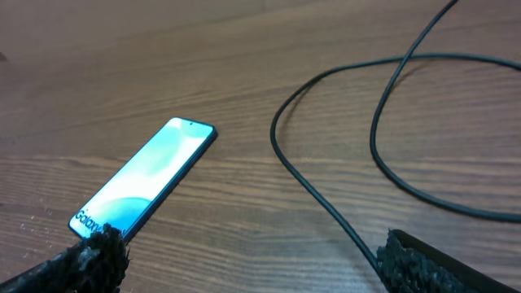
Operator: Tell me the sideways offset of the phone relative to the end effector.
Robot: 128 millimetres left
Operator: what depth is the phone at
Robot: 247 millimetres
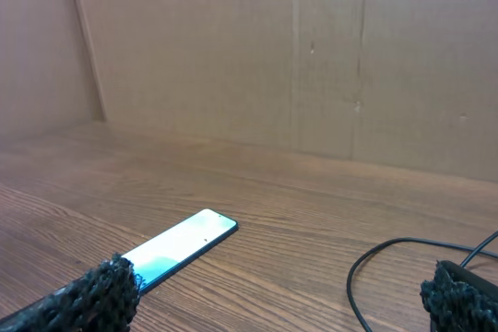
Operator: Tell me the sideways offset of the phone relative to the end effector.
Robot: 141 millimetres left
Operator: what depth is the phone at
Robot: 397 millimetres
